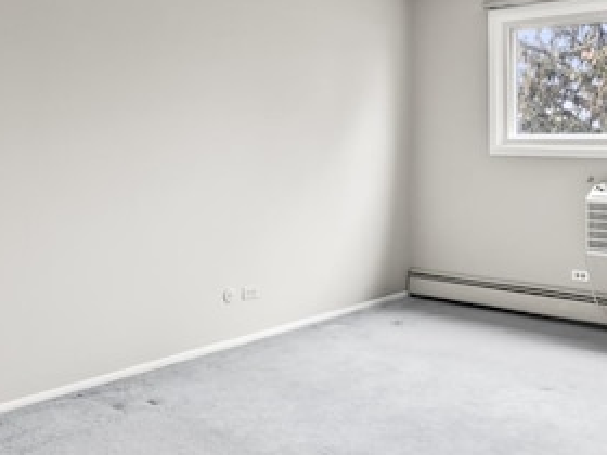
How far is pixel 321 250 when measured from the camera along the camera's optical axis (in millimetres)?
4996

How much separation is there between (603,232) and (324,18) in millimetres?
2202

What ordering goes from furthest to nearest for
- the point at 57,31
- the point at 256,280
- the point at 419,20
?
the point at 419,20, the point at 256,280, the point at 57,31

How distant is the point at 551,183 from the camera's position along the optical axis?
15.8 ft

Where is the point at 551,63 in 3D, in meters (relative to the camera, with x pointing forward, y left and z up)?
(4.86, -1.65, 1.08)

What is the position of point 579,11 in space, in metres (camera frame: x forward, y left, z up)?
(4.51, -1.72, 1.34)

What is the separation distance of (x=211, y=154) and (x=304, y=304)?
1.18 m

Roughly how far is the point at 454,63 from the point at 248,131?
5.55ft

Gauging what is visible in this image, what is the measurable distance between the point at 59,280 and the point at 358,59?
2.43m

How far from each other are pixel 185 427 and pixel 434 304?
8.28 ft

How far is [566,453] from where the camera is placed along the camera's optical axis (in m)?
2.88

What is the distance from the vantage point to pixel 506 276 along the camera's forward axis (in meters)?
5.11

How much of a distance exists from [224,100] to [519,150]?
1.97 meters

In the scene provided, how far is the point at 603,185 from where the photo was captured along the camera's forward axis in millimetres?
4518

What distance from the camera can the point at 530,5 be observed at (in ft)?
15.6

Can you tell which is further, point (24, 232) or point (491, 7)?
point (491, 7)

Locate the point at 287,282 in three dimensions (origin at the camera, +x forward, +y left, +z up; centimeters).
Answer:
(479, 8, -32)

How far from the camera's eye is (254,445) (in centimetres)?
311

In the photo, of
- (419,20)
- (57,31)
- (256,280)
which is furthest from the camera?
(419,20)

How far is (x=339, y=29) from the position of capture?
4961 millimetres

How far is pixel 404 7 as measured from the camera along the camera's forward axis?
5.43 metres

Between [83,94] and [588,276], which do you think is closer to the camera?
[83,94]

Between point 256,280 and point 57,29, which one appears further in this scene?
point 256,280
